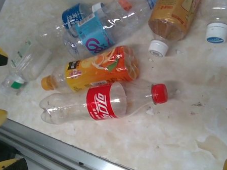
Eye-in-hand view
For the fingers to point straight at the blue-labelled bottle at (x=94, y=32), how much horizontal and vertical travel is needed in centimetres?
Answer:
Left: 5 centimeters, up: 1 centimeter.
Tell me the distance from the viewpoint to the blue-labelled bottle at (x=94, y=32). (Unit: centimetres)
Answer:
36 centimeters.
